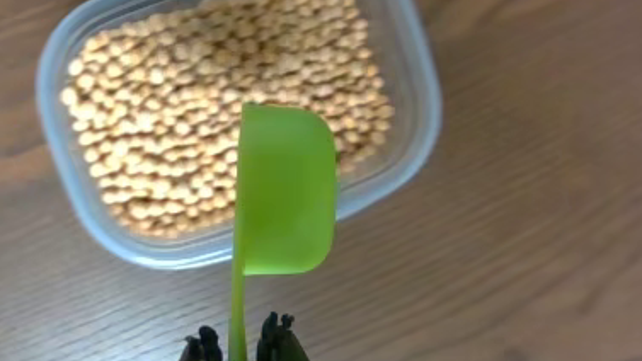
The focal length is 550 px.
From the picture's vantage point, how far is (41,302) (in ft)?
0.89

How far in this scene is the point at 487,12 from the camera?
33.3cm

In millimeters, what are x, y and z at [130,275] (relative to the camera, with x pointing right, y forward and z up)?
(-102, 282, -51)

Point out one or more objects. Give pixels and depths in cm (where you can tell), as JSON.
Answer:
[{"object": "bright green plastic scoop", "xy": [286, 189]}, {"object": "clear rounded-rectangular plastic tub", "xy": [411, 45]}, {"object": "small tan round beans", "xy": [181, 85], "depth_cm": 23.3}]

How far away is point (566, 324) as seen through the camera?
352 mm

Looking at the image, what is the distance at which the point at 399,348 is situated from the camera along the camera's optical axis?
32.4 centimetres

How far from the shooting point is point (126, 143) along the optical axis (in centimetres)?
22.1

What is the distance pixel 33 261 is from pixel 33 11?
0.428 feet

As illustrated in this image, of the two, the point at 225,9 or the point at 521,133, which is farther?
the point at 521,133

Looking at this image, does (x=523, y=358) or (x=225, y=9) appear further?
(x=523, y=358)

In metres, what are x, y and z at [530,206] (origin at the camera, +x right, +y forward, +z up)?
(0.118, 0.344, -0.015)

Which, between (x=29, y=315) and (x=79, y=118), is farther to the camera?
(x=29, y=315)

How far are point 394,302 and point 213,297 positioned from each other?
0.10 metres

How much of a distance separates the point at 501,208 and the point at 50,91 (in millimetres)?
253

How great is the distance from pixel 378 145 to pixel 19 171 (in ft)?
0.60

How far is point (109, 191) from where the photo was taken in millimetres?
221

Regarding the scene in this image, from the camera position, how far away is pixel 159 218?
0.23 m

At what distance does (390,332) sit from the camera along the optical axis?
32.3 cm
